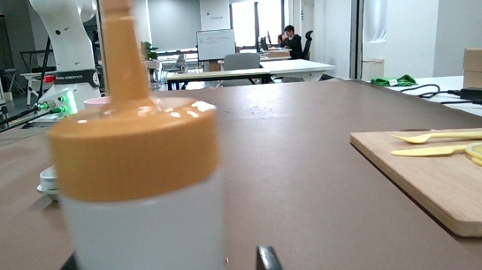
the bottle distance from fingertips (centimeters) = 9.9
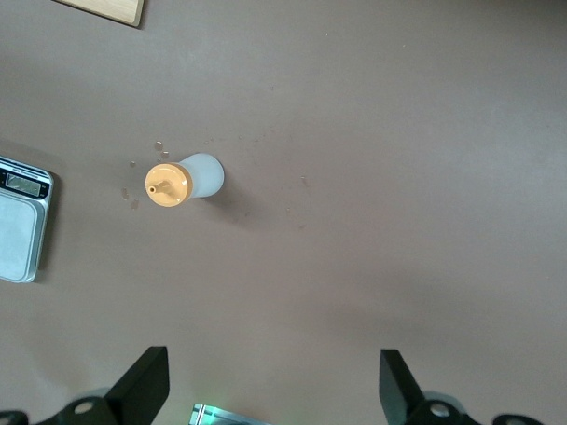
the bottle distance from fingertips (centimeters) = 36.9
